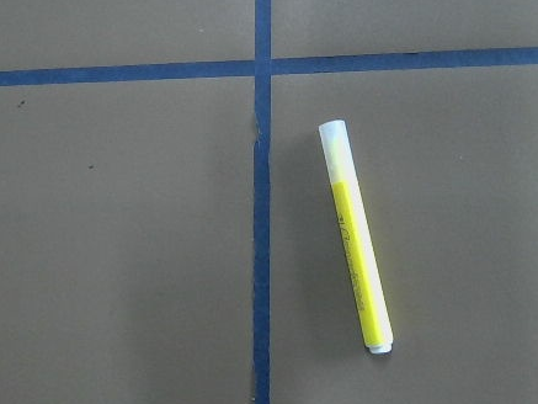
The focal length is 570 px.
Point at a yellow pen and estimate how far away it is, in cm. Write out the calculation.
Location: (357, 239)
Edge pixels: (331, 122), (381, 353)
Apparent size = √((381 − 331)² + (353 − 122)²) = 236 px
True size ≈ 13.3 cm
Depth = focal length × true size ÷ apparent size = 570 × 13.3 ÷ 236 = 32.1 cm
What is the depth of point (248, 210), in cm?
34.4
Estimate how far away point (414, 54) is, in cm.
33.9
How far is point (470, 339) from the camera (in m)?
0.32
